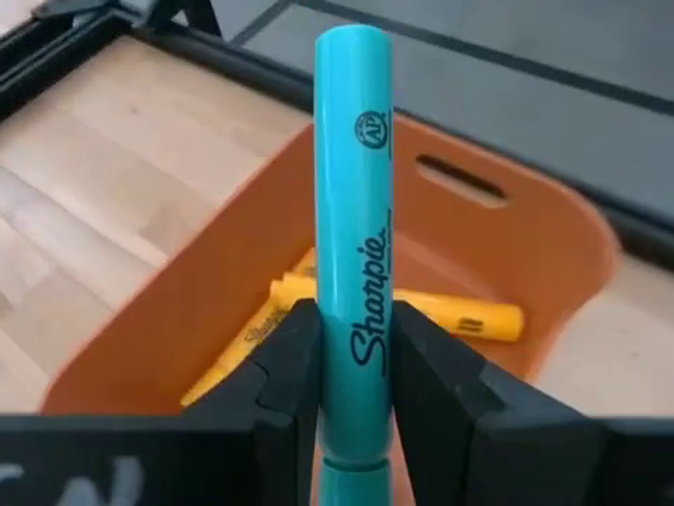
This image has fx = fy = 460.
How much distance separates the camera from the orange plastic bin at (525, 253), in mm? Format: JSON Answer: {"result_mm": 231}
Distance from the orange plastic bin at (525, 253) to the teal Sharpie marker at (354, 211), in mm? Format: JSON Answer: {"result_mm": 149}
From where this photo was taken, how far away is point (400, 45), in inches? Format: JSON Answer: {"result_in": 67.1}
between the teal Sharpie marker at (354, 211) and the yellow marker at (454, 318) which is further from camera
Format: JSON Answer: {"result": "yellow marker"}
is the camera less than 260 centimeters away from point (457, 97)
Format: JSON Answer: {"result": true}
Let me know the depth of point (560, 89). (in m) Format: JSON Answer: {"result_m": 1.483}
